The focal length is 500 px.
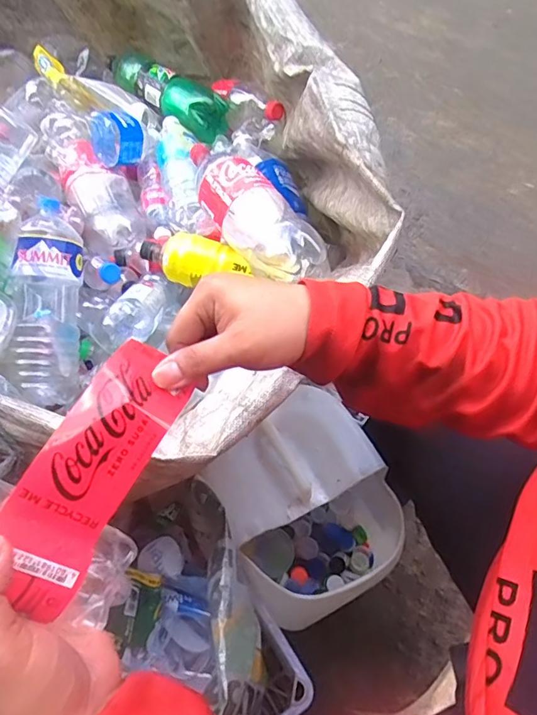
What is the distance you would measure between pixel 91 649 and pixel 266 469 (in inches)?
17.54

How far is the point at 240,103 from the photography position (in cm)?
89.5

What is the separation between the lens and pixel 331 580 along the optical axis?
895 mm

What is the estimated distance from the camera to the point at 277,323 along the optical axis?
0.285m

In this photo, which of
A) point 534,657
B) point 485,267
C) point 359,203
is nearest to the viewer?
point 534,657

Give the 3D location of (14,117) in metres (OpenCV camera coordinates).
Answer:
(-0.381, -0.360, 0.745)

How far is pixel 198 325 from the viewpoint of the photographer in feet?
0.987

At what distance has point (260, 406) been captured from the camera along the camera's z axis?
43.8 cm

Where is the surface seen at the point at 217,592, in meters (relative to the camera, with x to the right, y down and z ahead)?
(-0.056, 0.258, 0.546)

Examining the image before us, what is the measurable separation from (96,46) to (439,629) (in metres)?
1.285

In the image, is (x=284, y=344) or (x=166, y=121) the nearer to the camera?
(x=284, y=344)

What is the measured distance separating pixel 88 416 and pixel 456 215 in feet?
4.899

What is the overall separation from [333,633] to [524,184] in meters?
1.389

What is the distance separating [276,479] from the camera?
0.686 meters

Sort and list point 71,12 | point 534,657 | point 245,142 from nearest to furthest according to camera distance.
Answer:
point 534,657
point 245,142
point 71,12

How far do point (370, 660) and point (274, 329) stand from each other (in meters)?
0.802

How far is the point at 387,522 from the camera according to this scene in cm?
86.1

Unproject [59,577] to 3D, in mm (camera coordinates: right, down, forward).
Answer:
(-101, 107, 241)

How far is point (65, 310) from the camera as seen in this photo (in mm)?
754

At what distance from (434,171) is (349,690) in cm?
146.6

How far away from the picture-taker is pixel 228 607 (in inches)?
20.92

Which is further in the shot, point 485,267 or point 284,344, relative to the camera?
point 485,267
